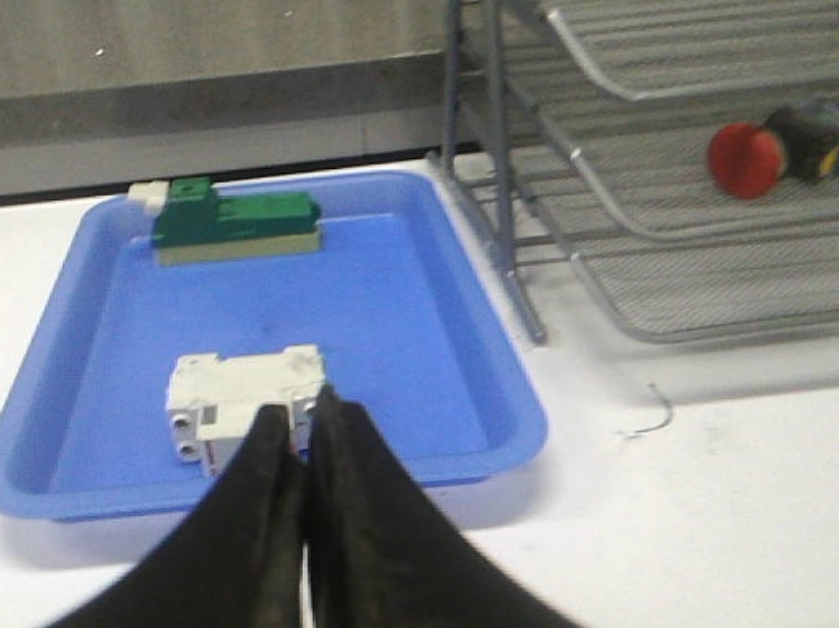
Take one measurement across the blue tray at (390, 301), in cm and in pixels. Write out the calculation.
Physical size ~ 25.8 cm
Edges: (21, 365), (496, 318)
Size in pixels = sqrt((496 - 21)**2 + (365 - 318)**2) = 477 px
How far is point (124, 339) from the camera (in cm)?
50.0
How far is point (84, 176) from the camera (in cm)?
69.8
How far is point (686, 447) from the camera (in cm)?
38.6
